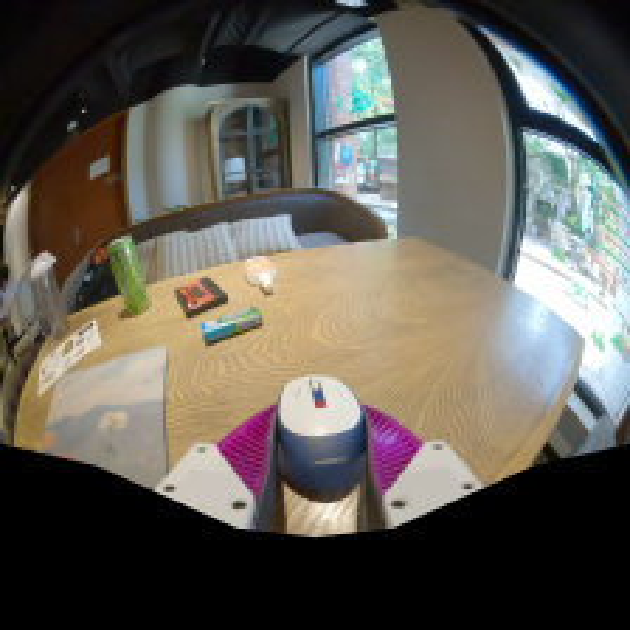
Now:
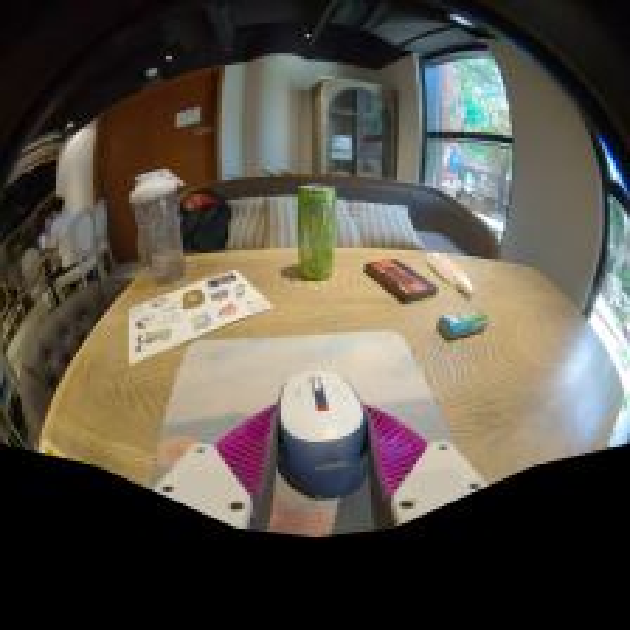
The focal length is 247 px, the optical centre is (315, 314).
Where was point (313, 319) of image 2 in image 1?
[118, 348]
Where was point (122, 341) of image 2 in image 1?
[35, 384]
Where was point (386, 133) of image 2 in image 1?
[280, 144]
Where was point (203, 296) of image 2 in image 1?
[73, 344]
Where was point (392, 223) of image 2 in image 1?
[270, 234]
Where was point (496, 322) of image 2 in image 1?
[288, 312]
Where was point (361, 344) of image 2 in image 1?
[134, 362]
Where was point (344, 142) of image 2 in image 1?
[237, 163]
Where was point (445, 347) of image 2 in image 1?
[201, 353]
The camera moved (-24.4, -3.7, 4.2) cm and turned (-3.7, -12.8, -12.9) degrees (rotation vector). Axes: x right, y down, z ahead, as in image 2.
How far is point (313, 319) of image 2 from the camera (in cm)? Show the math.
Match in image 1: (118, 348)
Lens distortion: too large to triangulate
Estimated depth ≈ 31.8 cm
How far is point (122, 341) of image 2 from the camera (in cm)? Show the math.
Match in image 1: (35, 384)
Lens distortion: too large to triangulate
Estimated depth ≈ 26.7 cm
